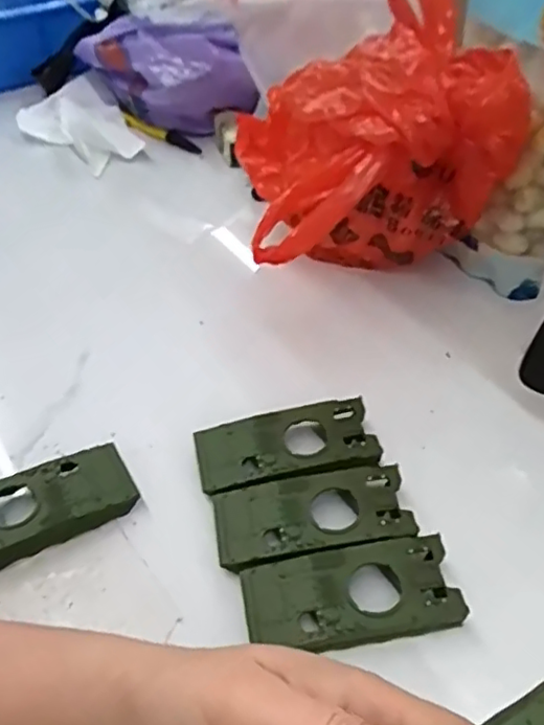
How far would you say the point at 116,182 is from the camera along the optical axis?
0.624m

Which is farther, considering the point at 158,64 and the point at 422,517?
the point at 158,64

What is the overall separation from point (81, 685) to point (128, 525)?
147mm

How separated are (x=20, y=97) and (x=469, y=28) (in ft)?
1.502

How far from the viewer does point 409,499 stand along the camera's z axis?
35.1 centimetres

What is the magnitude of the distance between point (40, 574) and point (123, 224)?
0.356 metres

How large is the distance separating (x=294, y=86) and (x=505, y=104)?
0.144 metres

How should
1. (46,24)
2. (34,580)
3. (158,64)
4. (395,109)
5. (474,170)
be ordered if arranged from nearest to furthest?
(34,580)
(395,109)
(474,170)
(158,64)
(46,24)

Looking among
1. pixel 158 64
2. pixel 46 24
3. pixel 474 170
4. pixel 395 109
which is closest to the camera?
pixel 395 109

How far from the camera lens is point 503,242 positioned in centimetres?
47.8

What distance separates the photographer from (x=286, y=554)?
33.0 cm

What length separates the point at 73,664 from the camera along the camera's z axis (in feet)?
0.726

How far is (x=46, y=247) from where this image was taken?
57.8 cm

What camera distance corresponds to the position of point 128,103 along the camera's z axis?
66.0cm

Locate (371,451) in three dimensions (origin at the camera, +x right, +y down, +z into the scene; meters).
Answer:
(0.058, 0.052, 0.372)

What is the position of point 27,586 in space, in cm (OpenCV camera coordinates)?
(-13.0, 12.0, 33.5)

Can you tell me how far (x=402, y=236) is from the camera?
472 mm

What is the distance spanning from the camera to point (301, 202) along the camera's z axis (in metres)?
0.401

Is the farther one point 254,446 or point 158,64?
point 158,64

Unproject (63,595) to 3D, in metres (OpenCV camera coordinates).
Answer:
(-0.110, 0.123, 0.331)

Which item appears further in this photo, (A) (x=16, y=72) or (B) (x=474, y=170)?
(A) (x=16, y=72)

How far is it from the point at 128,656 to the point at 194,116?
1.803 ft

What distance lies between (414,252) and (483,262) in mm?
60
